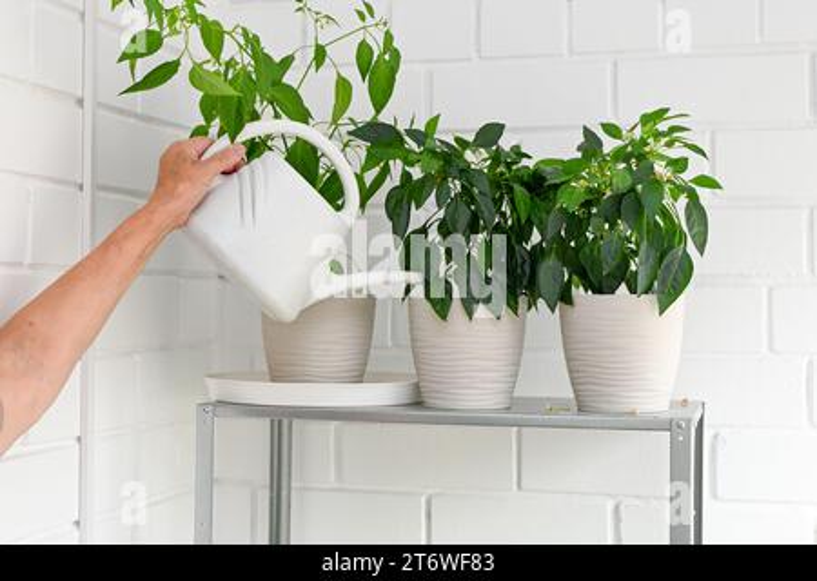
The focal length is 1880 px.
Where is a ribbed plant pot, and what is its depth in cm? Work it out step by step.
Pixel: (621, 353)
Edge pixels: (583, 295), (659, 411)
Span in the image = √((659 - 583)² + (411 - 295)²) = 139 px
Physical span ≈ 17.2 cm
Distance = focal length × physical span / span in the image = 1880 × 17.2 / 139 = 232.6 cm
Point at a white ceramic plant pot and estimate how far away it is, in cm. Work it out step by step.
Pixel: (465, 356)
Edge pixels: (411, 334), (518, 376)
Span in the image = √((518 - 411)² + (376 - 334)²) = 115 px
Physical span ≈ 14.4 cm
Distance = focal length × physical span / span in the image = 1880 × 14.4 / 115 = 235.4 cm
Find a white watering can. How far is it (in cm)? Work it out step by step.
Pixel: (282, 227)
Edge pixels: (222, 138), (327, 296)
Span in the image = √((327 - 222)² + (296 - 138)²) = 190 px
Physical span ≈ 23.2 cm
Distance = focal length × physical span / span in the image = 1880 × 23.2 / 190 = 229.6 cm
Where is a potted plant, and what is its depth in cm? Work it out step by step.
Pixel: (621, 258)
Edge pixels: (610, 411), (647, 113)
Span in the image = √((647 - 610)² + (411 - 113)²) = 300 px
Physical span ≈ 36.9 cm
Distance = focal length × physical span / span in the image = 1880 × 36.9 / 300 = 231.2 cm
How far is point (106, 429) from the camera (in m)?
2.516
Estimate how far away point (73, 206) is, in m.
2.411
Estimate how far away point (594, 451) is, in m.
2.665
